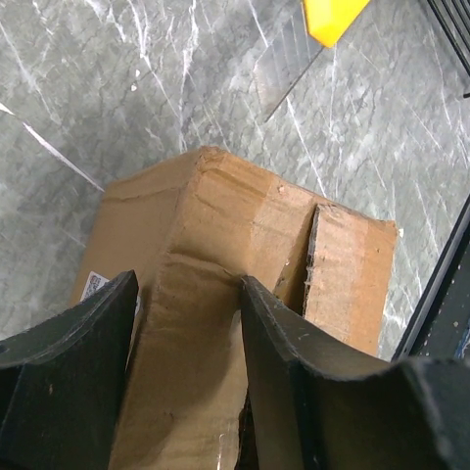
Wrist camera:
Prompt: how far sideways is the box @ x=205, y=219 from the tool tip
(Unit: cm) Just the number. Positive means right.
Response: 0.7

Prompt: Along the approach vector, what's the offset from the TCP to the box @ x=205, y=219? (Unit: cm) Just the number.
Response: 1.0

